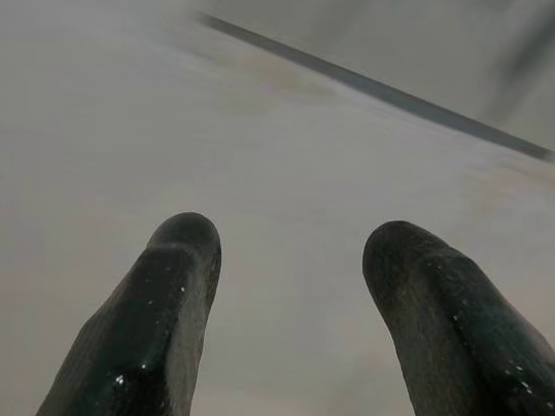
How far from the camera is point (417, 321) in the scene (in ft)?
0.25

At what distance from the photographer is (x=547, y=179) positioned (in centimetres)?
37.0

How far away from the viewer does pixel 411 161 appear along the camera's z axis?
348 millimetres

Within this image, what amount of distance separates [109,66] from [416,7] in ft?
0.70

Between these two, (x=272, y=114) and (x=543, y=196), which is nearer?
(x=272, y=114)

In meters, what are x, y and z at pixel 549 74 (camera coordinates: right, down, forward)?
(0.200, -0.098, 0.310)

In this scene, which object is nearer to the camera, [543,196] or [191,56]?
[191,56]

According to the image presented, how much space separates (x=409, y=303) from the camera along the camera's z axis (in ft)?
0.26

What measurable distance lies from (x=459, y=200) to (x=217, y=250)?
329 mm

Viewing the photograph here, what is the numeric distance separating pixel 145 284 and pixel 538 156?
0.38m

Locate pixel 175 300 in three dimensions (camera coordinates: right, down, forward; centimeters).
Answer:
(-1.6, 1.4, 6.4)

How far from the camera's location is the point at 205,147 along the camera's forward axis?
1.081 ft

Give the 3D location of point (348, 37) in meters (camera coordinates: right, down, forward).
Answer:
(0.049, -0.117, 0.286)

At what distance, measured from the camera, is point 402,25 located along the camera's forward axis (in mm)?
283

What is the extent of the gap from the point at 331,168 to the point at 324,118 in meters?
0.04

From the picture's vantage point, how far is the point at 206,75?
11.71 inches

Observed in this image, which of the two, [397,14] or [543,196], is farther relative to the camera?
[543,196]

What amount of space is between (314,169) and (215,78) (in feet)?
0.35

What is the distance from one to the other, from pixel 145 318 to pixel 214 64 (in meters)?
0.26

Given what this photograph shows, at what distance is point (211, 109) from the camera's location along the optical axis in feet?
1.02

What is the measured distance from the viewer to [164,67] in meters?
0.29
